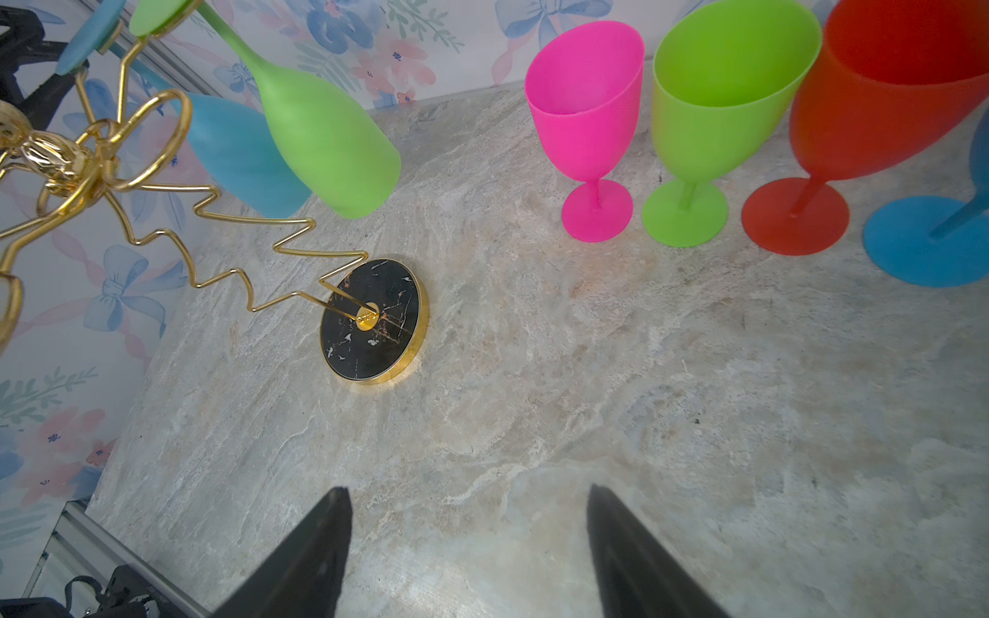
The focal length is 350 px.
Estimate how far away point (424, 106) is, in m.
0.56
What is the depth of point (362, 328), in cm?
43.7
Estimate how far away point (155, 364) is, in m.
0.62
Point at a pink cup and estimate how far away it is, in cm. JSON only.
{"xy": [585, 71], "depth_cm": 28.0}
